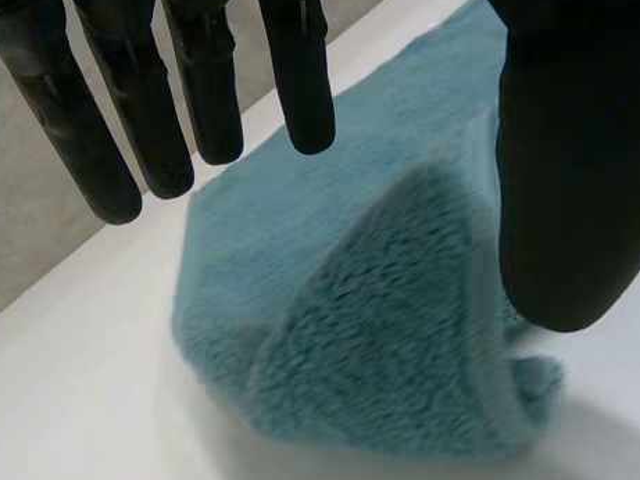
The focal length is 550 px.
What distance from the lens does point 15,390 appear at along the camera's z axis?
1.316ft

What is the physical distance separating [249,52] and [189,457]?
551 mm

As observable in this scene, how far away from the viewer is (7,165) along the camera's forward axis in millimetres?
582

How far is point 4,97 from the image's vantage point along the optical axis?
1.871ft

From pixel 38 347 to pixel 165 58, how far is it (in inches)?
14.31

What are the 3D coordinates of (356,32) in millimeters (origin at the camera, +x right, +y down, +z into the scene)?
(44, -256, 695)

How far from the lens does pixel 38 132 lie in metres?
0.589

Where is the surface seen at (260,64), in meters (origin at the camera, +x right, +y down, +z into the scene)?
(-0.075, -0.218, 0.690)

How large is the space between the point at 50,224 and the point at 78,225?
3.0cm

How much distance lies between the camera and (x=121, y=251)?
53.4 cm

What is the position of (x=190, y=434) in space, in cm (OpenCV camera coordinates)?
(-6.2, 9.3, 25.3)

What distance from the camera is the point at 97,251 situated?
575 millimetres

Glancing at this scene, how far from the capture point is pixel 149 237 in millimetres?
523

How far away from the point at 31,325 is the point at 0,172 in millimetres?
183

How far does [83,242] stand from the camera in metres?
0.630

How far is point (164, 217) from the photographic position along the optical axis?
21.27 inches
